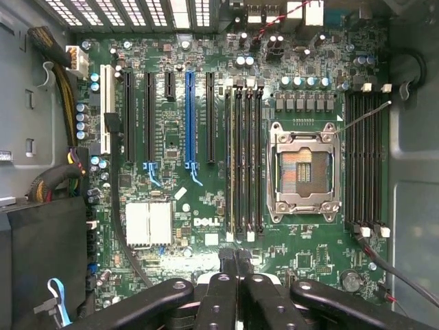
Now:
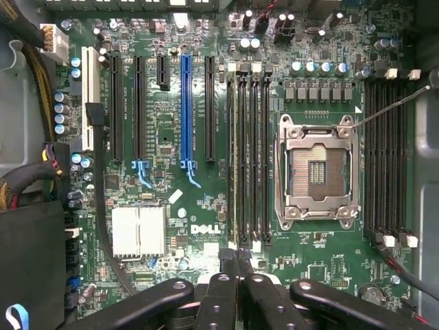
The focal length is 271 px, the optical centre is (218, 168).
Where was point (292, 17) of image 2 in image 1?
[281, 38]
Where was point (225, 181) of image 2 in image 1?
[223, 180]
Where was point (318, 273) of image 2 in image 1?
[305, 260]
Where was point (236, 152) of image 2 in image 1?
[233, 155]
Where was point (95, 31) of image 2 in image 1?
[112, 51]
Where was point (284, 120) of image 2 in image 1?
[275, 127]
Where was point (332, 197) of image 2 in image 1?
[316, 194]
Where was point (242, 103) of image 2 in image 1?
[238, 112]
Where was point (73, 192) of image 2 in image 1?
[91, 189]
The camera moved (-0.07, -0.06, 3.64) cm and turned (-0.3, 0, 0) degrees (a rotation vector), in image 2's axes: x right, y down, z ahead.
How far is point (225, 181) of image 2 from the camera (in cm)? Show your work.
Match in image 1: (223, 180)
Lens distortion: small
Without the rotation = (223, 180) rotated by (0.3, 0, 0) degrees = (223, 179)
Disparity in x = 223 - 225 = -2 px, too small to triangulate
Depth by eye ≈ 24.0 cm
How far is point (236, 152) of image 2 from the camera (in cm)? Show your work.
Match in image 1: (233, 155)
Lens distortion: small
Without the rotation = (233, 155) rotated by (0.3, 0, 0) degrees = (233, 154)
Disparity in x = 233 - 236 = -3 px, too small to triangulate
Depth by eye ≈ 23.9 cm
